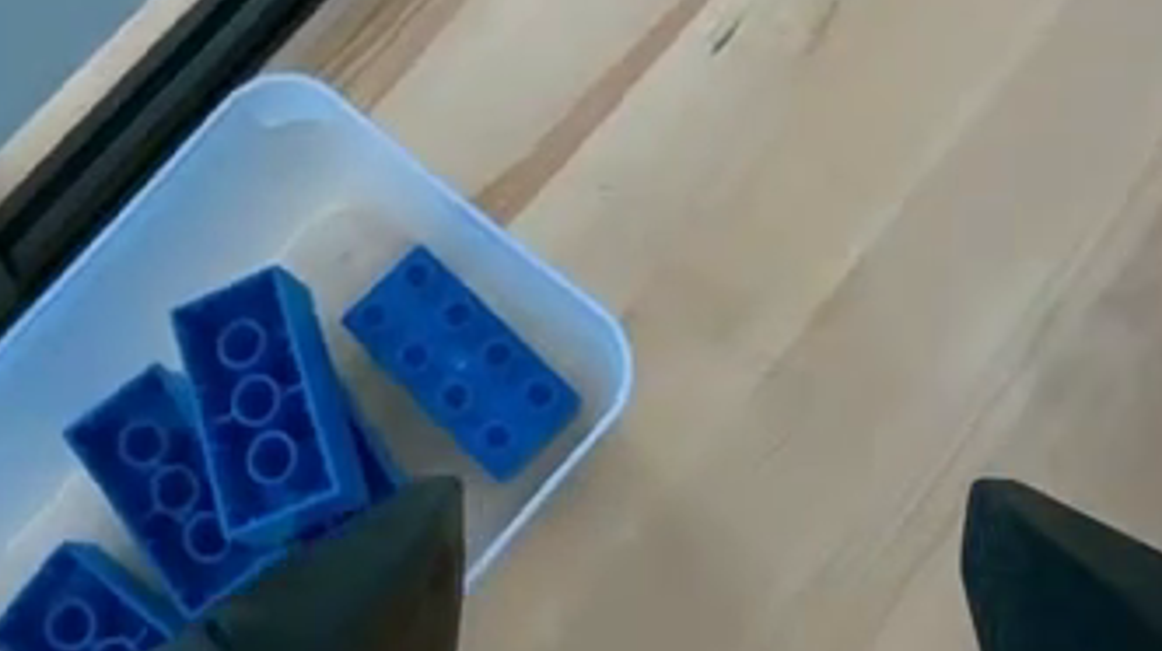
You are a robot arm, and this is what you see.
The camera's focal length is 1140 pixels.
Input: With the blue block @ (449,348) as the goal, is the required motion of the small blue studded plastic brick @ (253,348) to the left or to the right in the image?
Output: Right
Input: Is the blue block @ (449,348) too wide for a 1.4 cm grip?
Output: Yes
